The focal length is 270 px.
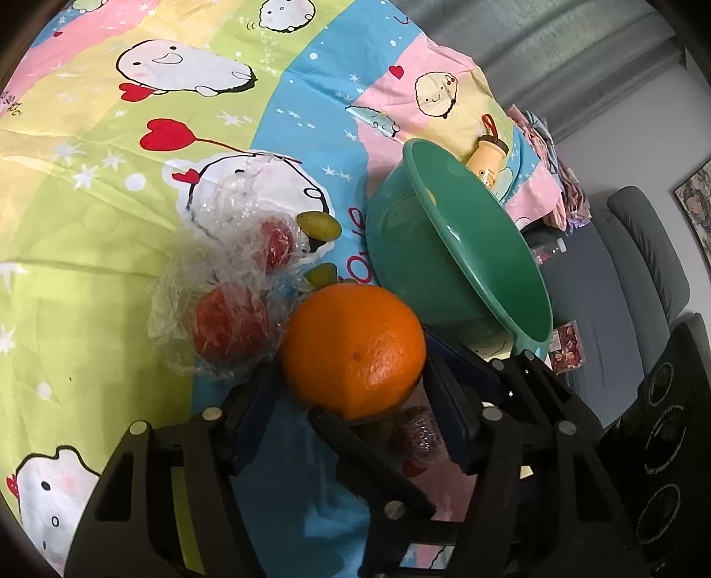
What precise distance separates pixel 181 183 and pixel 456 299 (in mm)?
173

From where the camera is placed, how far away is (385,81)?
32.5cm

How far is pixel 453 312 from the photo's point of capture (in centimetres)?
15.3

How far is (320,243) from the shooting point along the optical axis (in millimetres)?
178

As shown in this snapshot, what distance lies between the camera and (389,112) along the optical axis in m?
0.370

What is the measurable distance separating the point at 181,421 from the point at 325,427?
0.059m

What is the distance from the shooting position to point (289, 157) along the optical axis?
7.74 inches

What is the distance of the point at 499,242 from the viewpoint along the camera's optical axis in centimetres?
28.7

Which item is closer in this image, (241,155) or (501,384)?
(501,384)

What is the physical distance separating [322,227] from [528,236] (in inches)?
32.51

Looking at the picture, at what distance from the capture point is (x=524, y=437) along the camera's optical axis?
65 millimetres

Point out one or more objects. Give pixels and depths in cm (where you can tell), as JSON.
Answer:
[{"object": "small yellow bottle", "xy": [487, 158], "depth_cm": 42.2}, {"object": "grey sofa", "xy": [631, 276]}, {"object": "green bowl", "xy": [480, 267]}, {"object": "large orange", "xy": [353, 349], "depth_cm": 9.8}]

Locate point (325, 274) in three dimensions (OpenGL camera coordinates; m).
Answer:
(-0.017, 0.009, -0.152)

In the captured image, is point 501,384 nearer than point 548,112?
Yes

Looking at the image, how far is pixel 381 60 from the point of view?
30.0cm

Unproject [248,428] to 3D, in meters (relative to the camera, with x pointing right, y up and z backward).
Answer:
(-0.034, -0.044, -0.074)

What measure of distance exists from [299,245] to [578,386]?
821mm

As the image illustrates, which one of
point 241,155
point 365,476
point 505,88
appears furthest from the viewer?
point 505,88
